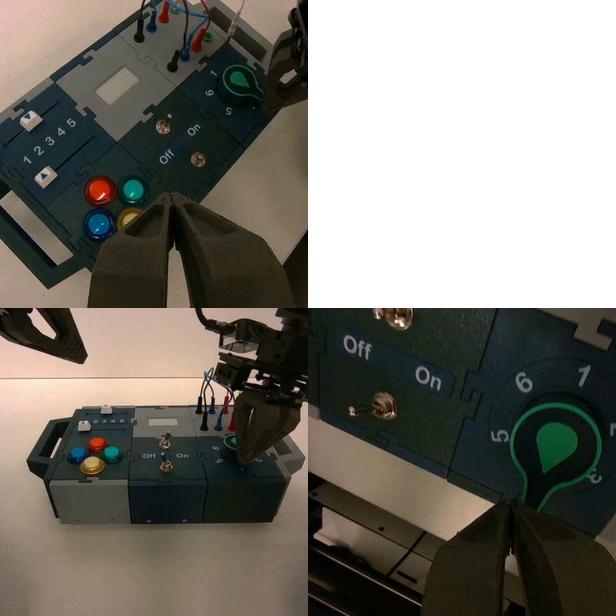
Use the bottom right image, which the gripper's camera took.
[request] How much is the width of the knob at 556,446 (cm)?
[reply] 4.0
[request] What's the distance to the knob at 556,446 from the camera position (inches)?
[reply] 4.9
